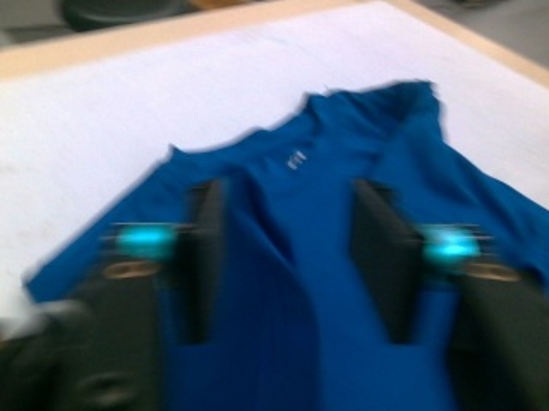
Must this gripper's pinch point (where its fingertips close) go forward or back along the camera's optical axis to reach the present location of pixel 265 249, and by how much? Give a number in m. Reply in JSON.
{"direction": "forward", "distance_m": 0.087}

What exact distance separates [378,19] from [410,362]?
1.378 feet

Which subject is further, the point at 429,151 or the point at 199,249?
the point at 429,151

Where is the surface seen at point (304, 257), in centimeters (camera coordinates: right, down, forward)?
(1.6, 2.9, 20.5)

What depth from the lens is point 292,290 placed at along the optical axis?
190mm

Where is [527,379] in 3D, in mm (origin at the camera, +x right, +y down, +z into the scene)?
(33, 23, 51)

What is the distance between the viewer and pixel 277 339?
0.173 meters

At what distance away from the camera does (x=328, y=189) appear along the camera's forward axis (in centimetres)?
24.0

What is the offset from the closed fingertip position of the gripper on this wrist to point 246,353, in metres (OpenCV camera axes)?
(-0.017, 0.060, 0.053)

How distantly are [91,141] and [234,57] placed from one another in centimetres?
16.1

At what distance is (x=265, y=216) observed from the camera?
8.48 inches

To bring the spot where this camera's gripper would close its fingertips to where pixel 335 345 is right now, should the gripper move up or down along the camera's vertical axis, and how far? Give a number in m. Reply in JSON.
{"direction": "down", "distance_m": 0.060}

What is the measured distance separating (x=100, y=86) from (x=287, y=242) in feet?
0.620

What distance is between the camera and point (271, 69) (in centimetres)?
33.5

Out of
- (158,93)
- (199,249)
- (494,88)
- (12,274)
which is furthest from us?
(494,88)

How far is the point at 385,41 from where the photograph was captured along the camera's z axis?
1.385 ft

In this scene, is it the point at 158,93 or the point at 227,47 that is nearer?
the point at 158,93

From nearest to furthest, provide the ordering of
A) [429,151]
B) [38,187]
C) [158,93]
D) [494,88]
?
[38,187] < [429,151] < [158,93] < [494,88]

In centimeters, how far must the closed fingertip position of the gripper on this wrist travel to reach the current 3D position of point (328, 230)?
11.1

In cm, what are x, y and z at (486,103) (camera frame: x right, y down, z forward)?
(20.5, -9.9, 37.2)

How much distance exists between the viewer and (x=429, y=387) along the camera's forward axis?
0.172 m

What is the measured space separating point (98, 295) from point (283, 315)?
0.129m

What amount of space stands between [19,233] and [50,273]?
3.9 cm

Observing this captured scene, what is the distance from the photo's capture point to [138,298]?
62 mm

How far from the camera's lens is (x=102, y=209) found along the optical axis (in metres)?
0.202

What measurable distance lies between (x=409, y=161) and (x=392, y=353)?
126 mm

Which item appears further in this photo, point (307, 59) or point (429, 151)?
point (307, 59)
